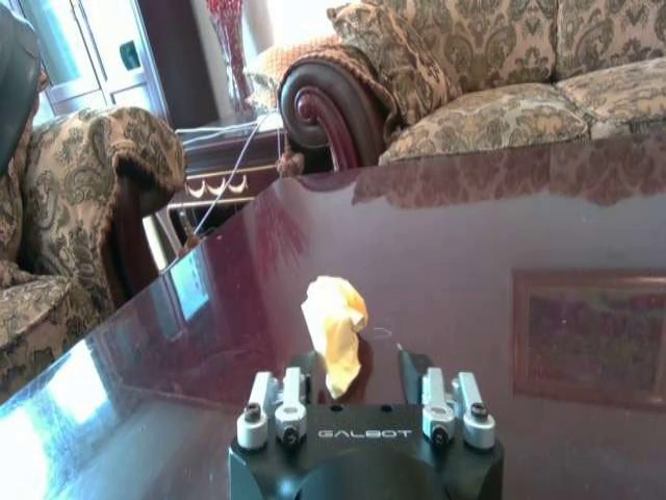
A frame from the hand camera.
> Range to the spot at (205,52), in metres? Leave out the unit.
2.178
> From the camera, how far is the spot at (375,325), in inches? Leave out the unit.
10.7
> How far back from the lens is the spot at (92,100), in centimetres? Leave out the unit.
215.5
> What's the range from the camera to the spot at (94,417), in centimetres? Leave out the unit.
25.1
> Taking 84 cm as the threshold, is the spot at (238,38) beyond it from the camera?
yes
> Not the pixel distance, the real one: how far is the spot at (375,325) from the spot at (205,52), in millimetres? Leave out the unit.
2342
